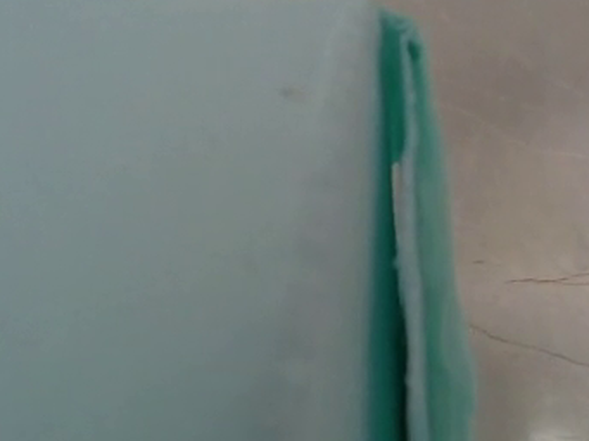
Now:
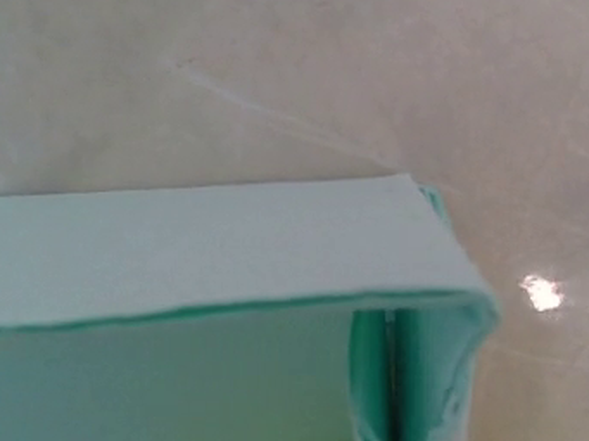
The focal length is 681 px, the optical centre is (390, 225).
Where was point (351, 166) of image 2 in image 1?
[424, 12]
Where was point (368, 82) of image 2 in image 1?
out of view
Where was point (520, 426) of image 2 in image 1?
[497, 179]
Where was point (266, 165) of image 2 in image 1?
[388, 6]
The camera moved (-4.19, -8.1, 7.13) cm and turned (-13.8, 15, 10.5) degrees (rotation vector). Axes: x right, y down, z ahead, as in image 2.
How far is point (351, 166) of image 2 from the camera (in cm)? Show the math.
In image 1: (424, 12)
Lens distortion: small
Without the rotation = (424, 12) rotated by (13.8, -15, -10.5) degrees = (174, -183)
Disparity in y = -183 - 166 = -349 px
Pixels from centre = -183 - 225 = -408 px
Depth = (focal length * move down - pixels from centre * move ahead) / disparity = (681 * (-8.1) - (-408) * 7.13) / (-349) = (-5516.1 - (-2909.04)) / (-349) = -2607.06 / (-349) = 7.5 cm
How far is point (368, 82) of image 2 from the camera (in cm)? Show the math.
In image 1: out of view, so can't triangulate
Depth by eye ~ 7.2 cm
